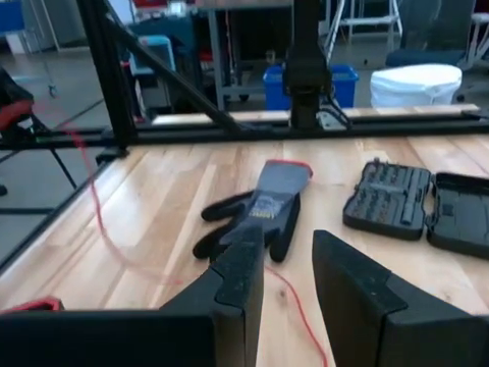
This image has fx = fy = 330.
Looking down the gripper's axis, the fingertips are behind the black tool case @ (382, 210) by 266 mm.
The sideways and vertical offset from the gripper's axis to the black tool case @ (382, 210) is 139 mm right and 112 mm down.
